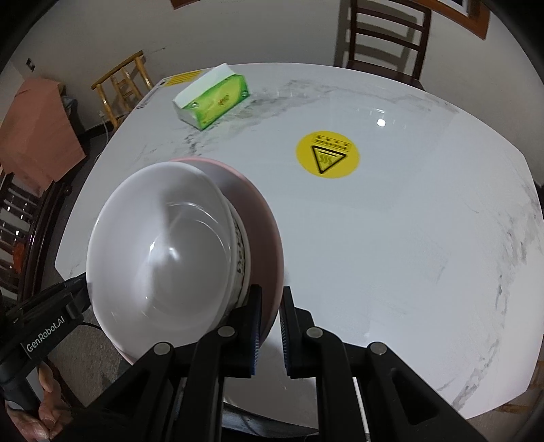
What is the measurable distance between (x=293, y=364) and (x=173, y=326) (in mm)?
100

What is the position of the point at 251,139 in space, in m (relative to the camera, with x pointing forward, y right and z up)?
(0.324, -0.028, 0.161)

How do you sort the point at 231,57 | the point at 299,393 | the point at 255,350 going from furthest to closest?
the point at 231,57, the point at 299,393, the point at 255,350

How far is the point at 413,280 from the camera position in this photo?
0.702 ft

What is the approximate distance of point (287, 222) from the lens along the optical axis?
0.872ft

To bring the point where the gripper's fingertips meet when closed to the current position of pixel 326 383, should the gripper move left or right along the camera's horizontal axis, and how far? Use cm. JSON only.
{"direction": "right", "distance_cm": 1.6}

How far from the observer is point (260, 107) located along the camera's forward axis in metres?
0.353

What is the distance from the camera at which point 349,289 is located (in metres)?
0.227

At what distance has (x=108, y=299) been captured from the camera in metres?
0.108

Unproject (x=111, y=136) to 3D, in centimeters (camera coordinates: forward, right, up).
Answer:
(146.2, -155.8, 98.4)

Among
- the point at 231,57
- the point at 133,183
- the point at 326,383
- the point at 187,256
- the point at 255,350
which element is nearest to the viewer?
the point at 326,383

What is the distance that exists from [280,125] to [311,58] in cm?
84.6

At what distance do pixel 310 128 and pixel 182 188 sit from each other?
0.273 meters

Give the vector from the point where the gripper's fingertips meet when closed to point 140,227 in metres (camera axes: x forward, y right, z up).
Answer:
(0.003, -0.094, 0.043)

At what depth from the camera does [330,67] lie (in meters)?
0.384

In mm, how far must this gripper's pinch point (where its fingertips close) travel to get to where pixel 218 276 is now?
37

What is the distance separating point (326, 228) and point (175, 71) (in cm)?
138.7

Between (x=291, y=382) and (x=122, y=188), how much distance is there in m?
0.253

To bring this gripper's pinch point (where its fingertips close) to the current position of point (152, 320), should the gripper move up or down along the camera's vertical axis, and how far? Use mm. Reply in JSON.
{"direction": "down", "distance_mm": 24}

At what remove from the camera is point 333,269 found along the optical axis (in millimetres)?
238

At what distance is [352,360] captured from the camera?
0.209 feet

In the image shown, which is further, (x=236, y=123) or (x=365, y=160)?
(x=236, y=123)

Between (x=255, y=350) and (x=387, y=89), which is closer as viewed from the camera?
(x=255, y=350)

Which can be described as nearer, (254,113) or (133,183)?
(133,183)

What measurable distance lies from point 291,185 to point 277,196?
2.6cm

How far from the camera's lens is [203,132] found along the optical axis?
35.3 centimetres

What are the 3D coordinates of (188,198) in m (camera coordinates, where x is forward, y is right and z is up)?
(0.132, -0.054, 0.025)
